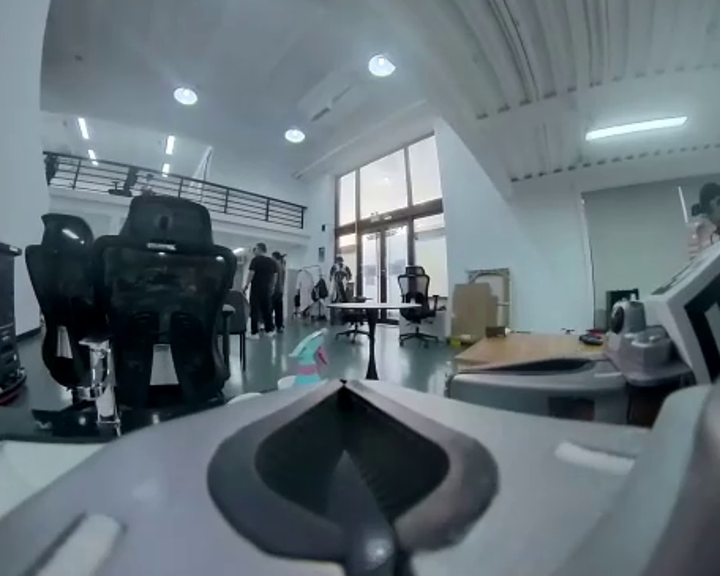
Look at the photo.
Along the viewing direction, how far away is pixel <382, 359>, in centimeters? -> 288.8 cm.
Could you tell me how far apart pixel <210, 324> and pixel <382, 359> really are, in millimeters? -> 2343 mm.
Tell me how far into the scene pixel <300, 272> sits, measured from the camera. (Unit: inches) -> 249.3 in.
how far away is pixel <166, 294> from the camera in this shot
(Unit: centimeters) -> 69.2 cm.
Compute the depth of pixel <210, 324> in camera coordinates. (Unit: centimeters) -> 82.9 cm.
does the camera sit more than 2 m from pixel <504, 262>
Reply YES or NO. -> YES.
